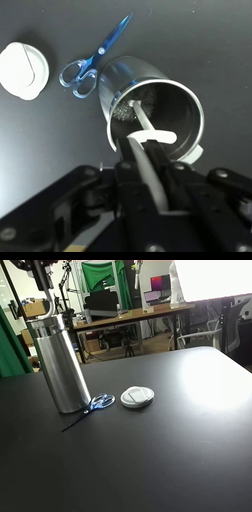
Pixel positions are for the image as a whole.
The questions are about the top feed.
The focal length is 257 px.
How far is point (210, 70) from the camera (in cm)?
43.8
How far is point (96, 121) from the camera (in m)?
0.471
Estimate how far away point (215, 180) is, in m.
0.118
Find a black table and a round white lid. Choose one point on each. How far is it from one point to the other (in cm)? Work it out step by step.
Black table: at (63, 137), depth ≈ 48.3 cm
Round white lid: at (22, 71), depth ≈ 42.9 cm
Gap in the image plane ≈ 12.8 cm
Depth gap = 48.3 − 42.9 = 5.4 cm
Straight-line distance = √(gap in the image plane² + depth gap²) = √(12.8² + 5.4²) = 13.9 cm
